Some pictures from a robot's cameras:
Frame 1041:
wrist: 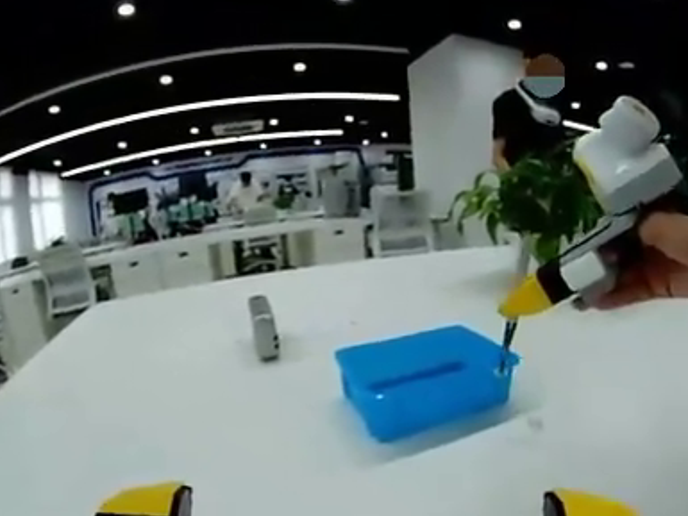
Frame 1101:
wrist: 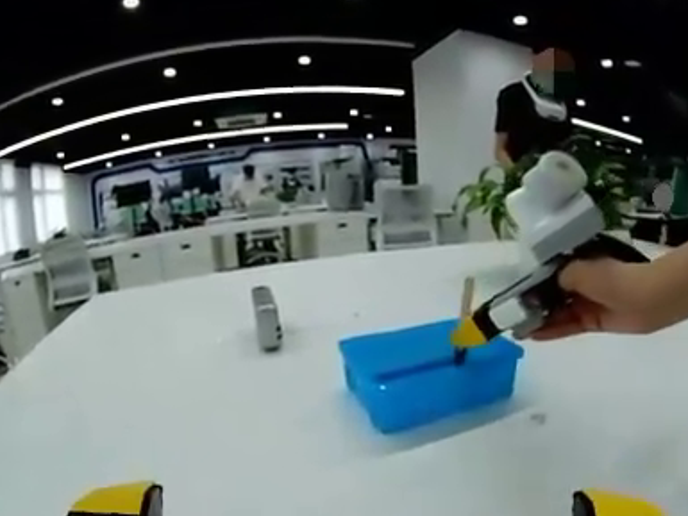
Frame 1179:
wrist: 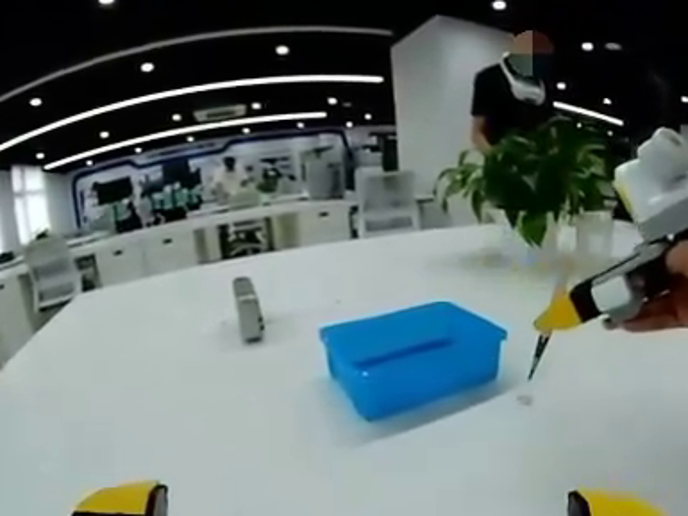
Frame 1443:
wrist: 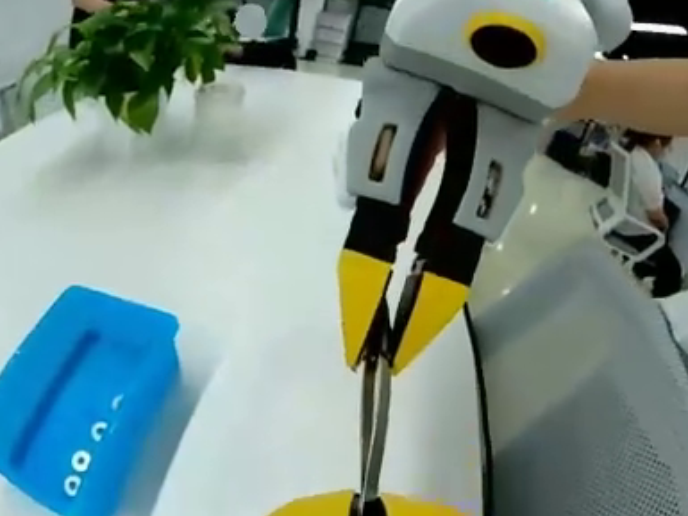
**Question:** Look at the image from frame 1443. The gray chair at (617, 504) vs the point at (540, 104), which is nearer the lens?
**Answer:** point at (540, 104)

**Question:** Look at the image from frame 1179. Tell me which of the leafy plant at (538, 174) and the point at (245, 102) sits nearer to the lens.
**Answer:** leafy plant at (538, 174)

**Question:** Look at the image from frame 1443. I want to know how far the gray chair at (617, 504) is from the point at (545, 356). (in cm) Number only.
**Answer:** 16.7

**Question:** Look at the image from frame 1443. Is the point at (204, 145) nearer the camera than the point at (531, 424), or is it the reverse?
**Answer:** point at (531, 424)

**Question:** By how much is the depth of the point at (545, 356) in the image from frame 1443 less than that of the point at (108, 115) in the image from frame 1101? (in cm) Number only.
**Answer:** 377.9

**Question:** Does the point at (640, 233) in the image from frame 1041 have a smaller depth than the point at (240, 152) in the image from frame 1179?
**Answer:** yes

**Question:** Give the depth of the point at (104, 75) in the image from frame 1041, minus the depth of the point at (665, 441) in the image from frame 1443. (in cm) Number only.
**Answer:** 291.3

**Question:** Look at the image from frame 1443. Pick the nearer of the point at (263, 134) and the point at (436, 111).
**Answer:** point at (436, 111)

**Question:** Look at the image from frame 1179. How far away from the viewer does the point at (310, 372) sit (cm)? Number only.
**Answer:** 41.9

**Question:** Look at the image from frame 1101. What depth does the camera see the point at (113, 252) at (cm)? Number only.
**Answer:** 243.3

